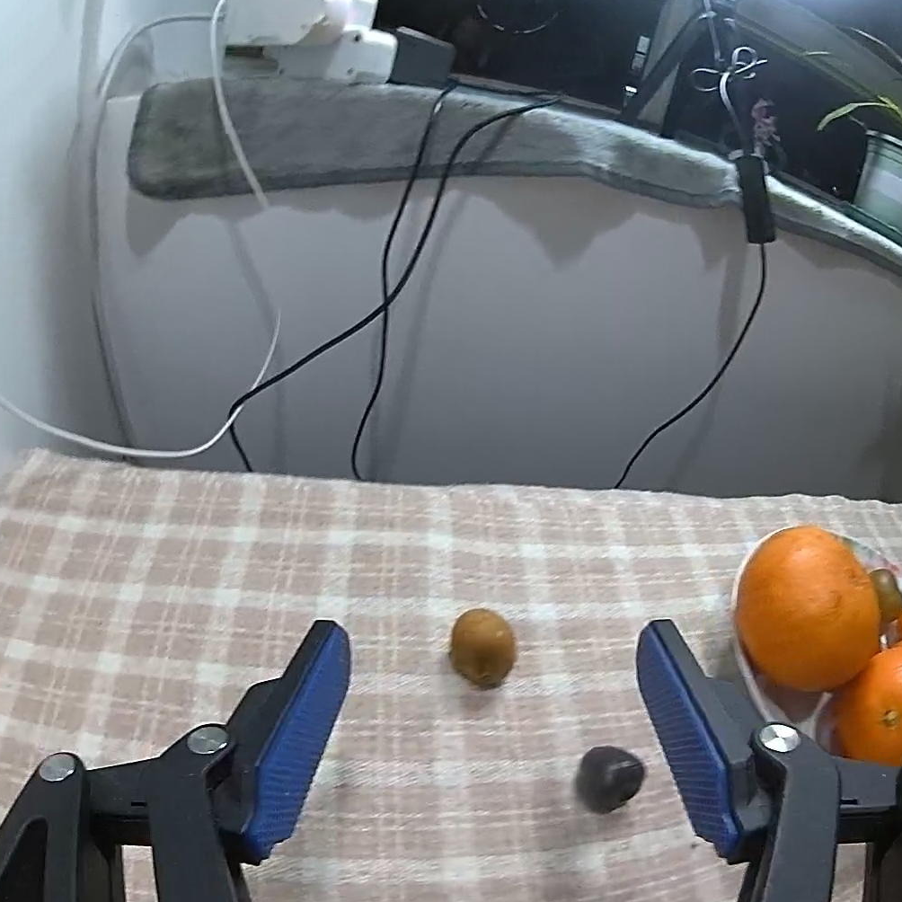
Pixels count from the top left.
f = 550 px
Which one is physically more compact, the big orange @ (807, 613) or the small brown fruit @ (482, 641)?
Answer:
small brown fruit
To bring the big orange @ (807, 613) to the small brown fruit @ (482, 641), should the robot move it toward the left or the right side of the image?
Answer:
left
